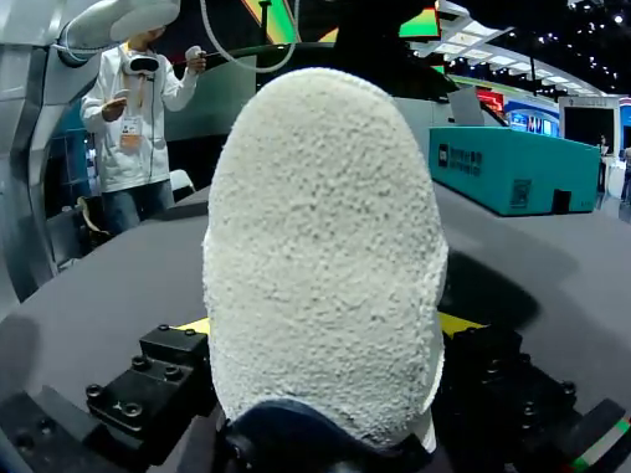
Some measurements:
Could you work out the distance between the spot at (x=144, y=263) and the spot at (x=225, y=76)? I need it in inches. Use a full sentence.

The segment joining the spot at (x=144, y=263) and the spot at (x=225, y=76) has a length of 104.5 inches.

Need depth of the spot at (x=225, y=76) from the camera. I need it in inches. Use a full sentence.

The z-distance from the camera to the spot at (x=225, y=76) is 86.8 inches.

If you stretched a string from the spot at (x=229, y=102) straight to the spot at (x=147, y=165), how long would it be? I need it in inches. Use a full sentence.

The distance from the spot at (x=229, y=102) to the spot at (x=147, y=165) is 68.9 inches.

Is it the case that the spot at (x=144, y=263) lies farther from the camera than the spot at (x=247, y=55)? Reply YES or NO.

NO.

